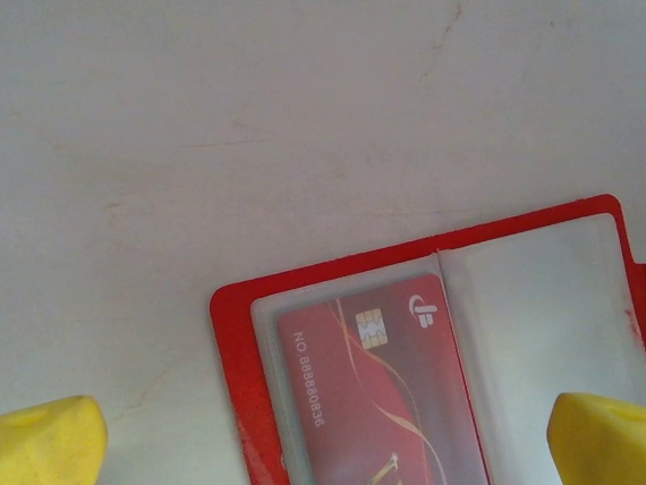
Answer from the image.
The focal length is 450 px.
The estimated depth of the spot at (87, 341) from the camera is 12.3 cm.
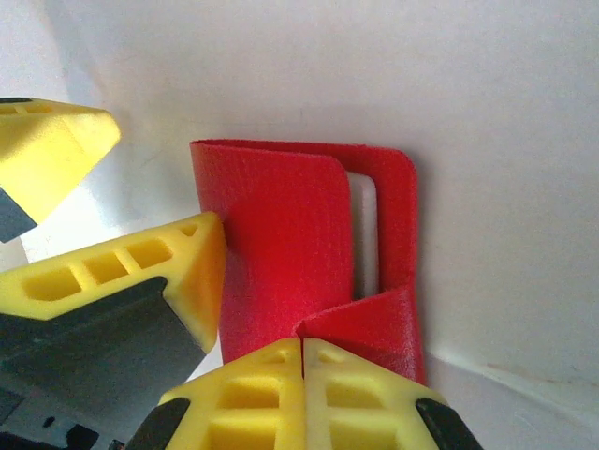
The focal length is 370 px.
The estimated depth of the spot at (89, 365) from the camera is 8.2 cm.
